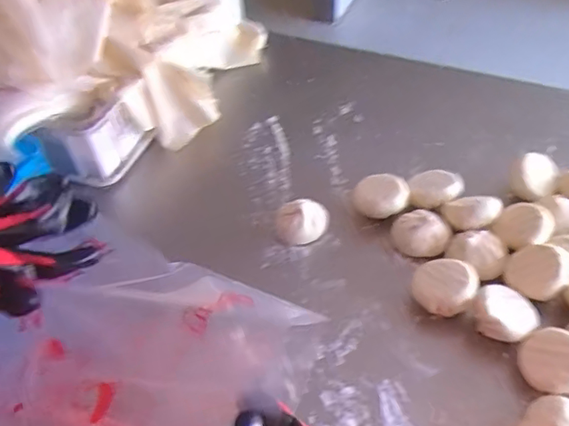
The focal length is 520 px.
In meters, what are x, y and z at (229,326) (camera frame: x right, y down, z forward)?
(-0.037, 0.075, 0.348)

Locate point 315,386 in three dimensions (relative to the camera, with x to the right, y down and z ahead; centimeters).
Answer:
(3.7, 20.6, 61.4)

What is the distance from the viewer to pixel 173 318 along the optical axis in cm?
36.8

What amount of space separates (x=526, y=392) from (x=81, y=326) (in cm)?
50.1

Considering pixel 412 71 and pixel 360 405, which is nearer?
pixel 360 405

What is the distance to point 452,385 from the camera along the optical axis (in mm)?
607

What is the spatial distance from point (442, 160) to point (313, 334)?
0.409 metres

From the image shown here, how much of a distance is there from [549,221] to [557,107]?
304 millimetres

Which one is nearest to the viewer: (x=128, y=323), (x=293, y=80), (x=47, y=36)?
(x=128, y=323)

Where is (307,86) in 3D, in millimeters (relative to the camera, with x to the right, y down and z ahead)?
(47, -250, 1017)

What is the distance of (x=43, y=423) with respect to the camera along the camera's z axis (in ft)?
1.313

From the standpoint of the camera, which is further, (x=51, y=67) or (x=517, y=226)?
(x=51, y=67)

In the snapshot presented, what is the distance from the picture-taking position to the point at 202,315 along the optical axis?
0.342m

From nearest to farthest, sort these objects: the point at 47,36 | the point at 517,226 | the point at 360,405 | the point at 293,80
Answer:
1. the point at 360,405
2. the point at 517,226
3. the point at 47,36
4. the point at 293,80

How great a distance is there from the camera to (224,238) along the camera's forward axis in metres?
0.792

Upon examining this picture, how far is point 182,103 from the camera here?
0.954 meters

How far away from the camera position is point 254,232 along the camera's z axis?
777 mm

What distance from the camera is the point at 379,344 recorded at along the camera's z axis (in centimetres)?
64.9

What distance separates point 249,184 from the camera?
86.8cm

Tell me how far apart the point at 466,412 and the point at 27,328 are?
462 mm

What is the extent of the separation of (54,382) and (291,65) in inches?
31.54

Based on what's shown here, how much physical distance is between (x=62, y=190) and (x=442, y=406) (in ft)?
1.525

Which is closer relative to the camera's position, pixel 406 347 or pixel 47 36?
pixel 406 347
